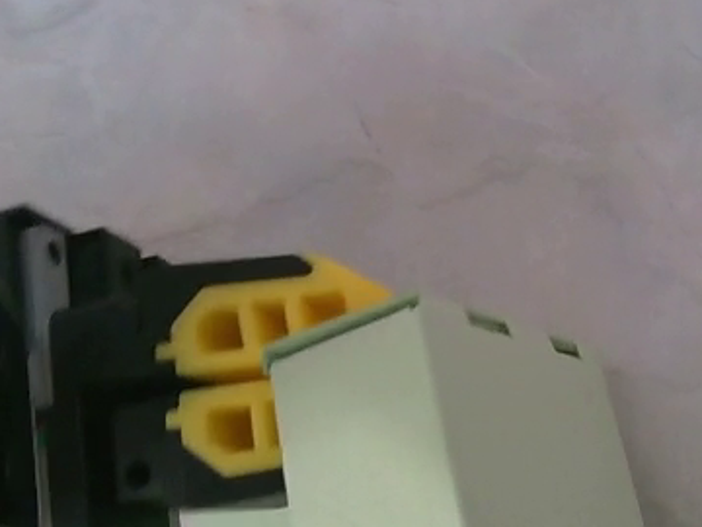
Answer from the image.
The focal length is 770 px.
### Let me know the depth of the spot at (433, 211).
28.3 centimetres

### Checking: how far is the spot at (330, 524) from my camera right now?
14.5 centimetres

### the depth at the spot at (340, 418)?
14.9 centimetres

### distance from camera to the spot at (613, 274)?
24.3 centimetres

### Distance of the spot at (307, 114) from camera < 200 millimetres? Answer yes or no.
no

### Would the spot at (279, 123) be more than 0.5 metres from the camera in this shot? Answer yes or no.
no

